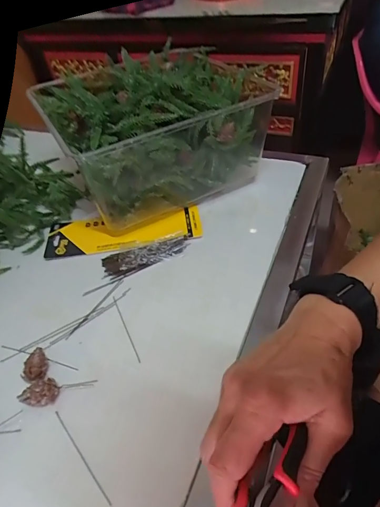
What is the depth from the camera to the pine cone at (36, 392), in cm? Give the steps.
Edge pixels: (17, 396), (58, 396)
Real size across the line of sight ≈ 3.9 cm
Size in the image = 58 − 17 = 41 px
Focal length ≈ 370 px
Distance = focal length × real size / size in the image = 370 × 3.9 / 41 = 35.2 cm
